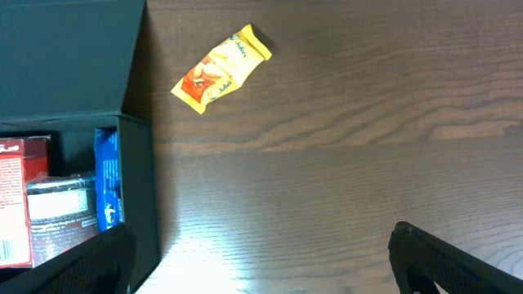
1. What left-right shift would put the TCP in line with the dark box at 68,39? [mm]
Just about 229 mm left.
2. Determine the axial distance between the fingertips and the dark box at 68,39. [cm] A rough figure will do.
I'd say 26 cm.
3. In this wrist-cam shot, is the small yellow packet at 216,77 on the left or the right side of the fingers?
Left, I think.
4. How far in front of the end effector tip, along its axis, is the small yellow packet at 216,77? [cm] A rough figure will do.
25 cm.
